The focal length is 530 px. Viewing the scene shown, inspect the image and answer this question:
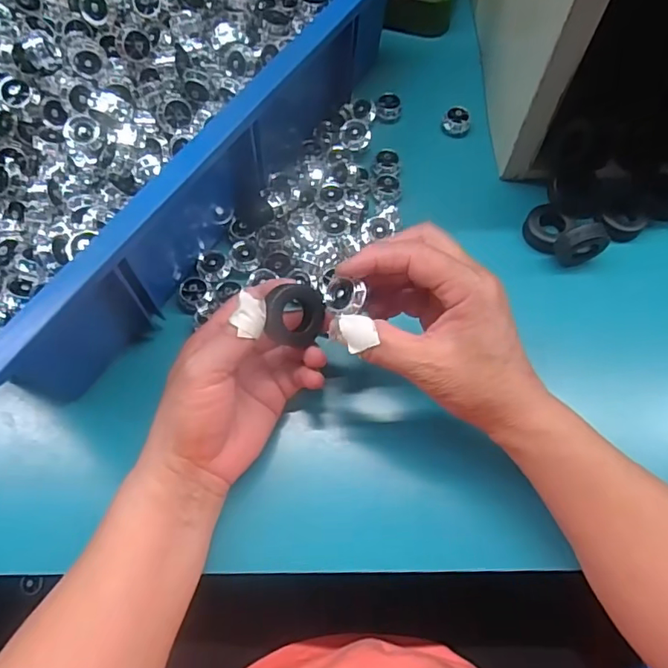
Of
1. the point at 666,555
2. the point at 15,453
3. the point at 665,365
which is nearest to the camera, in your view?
the point at 666,555

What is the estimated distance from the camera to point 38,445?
35.2cm

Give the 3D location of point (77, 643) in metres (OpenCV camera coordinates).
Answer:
(-0.126, 0.152, 0.262)

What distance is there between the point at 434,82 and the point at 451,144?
0.09 m

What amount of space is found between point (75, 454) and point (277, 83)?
280 mm

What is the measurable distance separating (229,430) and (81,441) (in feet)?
0.40

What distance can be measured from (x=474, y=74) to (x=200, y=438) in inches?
17.43

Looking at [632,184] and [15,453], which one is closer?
[15,453]

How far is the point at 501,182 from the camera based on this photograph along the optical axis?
1.509 ft

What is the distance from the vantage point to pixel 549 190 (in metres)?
0.44

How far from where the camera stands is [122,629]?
10.68 inches

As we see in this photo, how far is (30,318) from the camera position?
0.27 m

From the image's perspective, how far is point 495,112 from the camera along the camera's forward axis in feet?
1.57

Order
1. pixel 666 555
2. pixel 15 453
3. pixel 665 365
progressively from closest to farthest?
pixel 666 555, pixel 15 453, pixel 665 365

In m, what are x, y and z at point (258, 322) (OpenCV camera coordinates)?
(-0.043, -0.007, 0.306)

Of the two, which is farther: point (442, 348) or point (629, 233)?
point (629, 233)

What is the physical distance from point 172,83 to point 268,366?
22.5 cm

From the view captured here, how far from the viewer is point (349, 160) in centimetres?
45.2

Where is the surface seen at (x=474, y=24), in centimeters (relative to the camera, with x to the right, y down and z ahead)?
(14.7, -32.2, 55.4)

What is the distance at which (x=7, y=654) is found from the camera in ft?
0.86

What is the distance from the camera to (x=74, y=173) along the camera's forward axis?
14.00 inches

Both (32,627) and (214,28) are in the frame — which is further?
(214,28)

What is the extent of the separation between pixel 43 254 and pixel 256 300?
0.12 m
